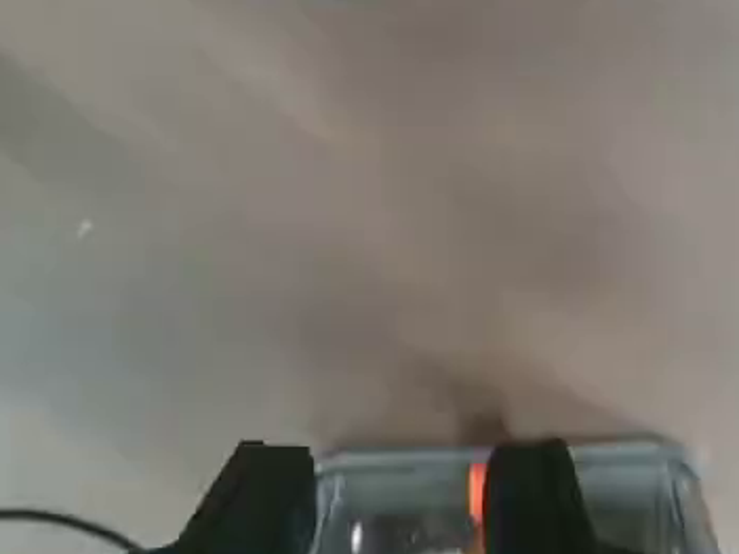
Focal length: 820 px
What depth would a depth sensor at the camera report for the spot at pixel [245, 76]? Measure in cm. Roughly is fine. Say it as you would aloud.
twenty centimetres
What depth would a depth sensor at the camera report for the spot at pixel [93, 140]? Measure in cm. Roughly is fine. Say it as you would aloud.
twenty-two centimetres
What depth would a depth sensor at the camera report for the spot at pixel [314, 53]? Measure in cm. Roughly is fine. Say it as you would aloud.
twenty centimetres
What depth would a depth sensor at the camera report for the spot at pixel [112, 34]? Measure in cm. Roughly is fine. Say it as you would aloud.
twenty centimetres
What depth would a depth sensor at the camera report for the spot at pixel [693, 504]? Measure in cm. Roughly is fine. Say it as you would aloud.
twenty-four centimetres
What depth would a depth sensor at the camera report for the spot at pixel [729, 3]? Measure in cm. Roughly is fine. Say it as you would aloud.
seventeen centimetres
